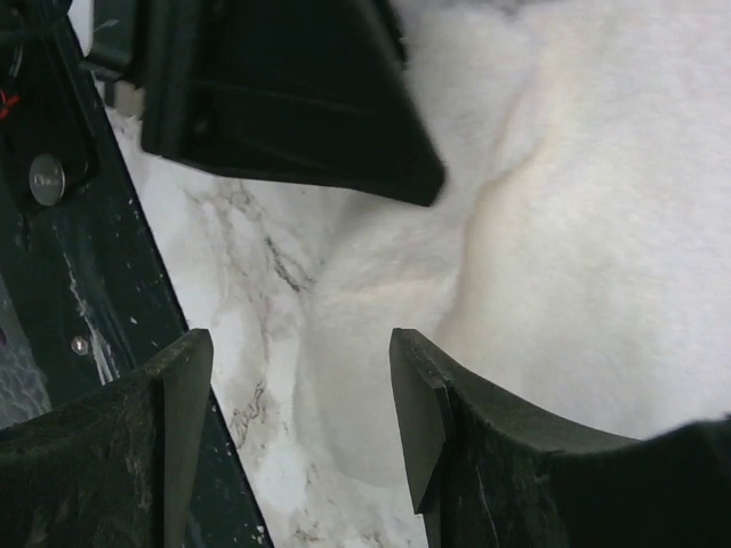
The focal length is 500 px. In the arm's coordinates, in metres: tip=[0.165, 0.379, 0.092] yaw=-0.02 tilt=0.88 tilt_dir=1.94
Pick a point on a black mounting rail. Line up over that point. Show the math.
Black mounting rail: pixel (82, 263)
Going straight down, the gripper lands at: (381, 304)
Error right in the picture: about -0.185 m
Error up in the picture: about 0.016 m
Picture right, in the arm's axes = (cos(yaw), sin(yaw)) = (cos(-0.02), sin(-0.02)) = (1.000, -0.020)
Picture up, in the arm's axes = (-sin(yaw), cos(yaw)) = (0.020, 1.000)
Move = error right * picture right + error up * picture up = -0.185 * (1.000, -0.020) + 0.016 * (0.020, 1.000) = (-0.185, 0.020) m
Goal = tip + move = (0.165, 0.379) + (-0.185, 0.020) = (-0.020, 0.399) m
Distance to move = sqrt((-0.185)^2 + 0.020^2) = 0.186 m
Lined up to begin with (within 0.02 m)? 0.186 >= 0.02, so no
